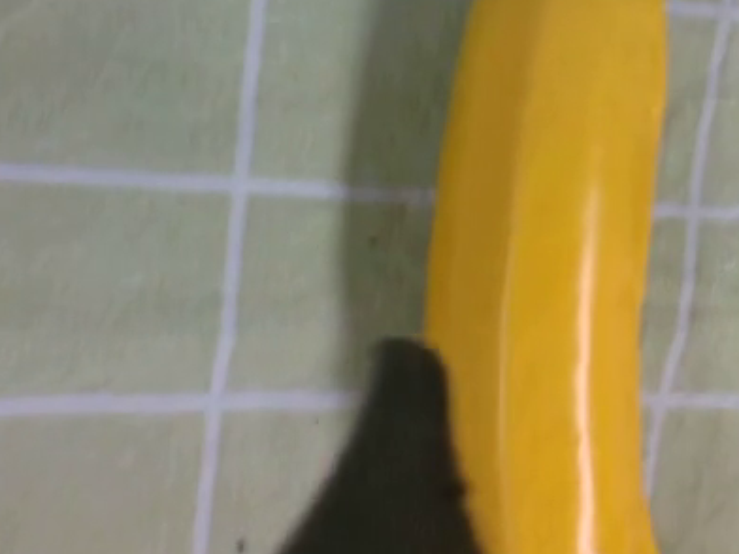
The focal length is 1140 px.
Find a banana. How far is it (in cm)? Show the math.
Position in the image: (547, 183)
Opposite edges: (429, 258), (648, 238)
Size in pixels = √((648 − 429)² + (258 − 238)²) = 220 px
Actual size ≈ 3.7 cm
Distance from the camera = focal length × actual size / size in pixels = 1140 × 3.7 / 220 = 19.2 cm
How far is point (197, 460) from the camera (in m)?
0.212
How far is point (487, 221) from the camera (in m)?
0.190
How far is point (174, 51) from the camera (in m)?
0.200
